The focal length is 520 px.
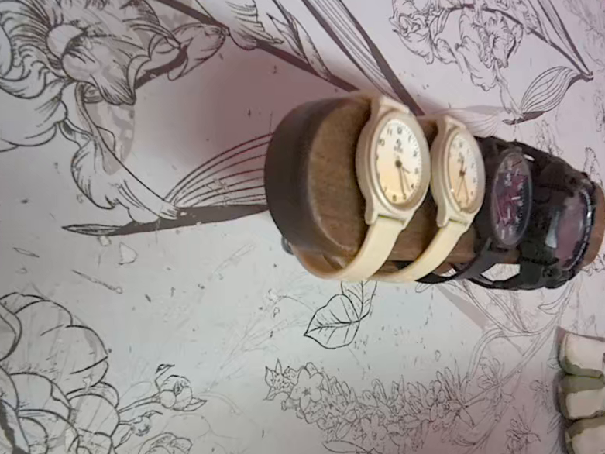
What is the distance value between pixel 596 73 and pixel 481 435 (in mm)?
456

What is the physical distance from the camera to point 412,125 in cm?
18.1

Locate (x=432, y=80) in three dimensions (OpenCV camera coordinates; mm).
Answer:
(91, -93, 375)

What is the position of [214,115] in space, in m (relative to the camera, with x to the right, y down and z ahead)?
(-0.039, -0.045, 0.246)

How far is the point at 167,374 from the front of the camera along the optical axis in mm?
205

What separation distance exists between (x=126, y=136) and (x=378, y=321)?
16.0 centimetres

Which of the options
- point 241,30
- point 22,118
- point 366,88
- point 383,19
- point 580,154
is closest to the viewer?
point 22,118

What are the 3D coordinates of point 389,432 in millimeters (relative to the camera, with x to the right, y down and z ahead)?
(49, 110, 282)

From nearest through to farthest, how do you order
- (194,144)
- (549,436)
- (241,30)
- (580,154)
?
(194,144), (241,30), (549,436), (580,154)

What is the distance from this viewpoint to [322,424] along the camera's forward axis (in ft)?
0.825

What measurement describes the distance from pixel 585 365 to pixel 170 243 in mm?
396

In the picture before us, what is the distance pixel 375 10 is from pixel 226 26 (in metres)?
0.123

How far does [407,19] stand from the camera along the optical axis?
0.368 m

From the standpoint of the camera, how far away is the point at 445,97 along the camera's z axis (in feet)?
1.258

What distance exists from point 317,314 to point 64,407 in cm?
12.4

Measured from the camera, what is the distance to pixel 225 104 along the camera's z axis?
25.2cm

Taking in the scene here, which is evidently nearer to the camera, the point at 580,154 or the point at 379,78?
the point at 379,78

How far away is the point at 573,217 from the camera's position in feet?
0.807

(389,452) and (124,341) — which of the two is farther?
(389,452)

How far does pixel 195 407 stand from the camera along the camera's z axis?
210 mm

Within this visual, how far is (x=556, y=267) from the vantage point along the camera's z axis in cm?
24.3

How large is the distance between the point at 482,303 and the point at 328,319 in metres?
0.157

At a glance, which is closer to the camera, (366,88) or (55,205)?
(55,205)
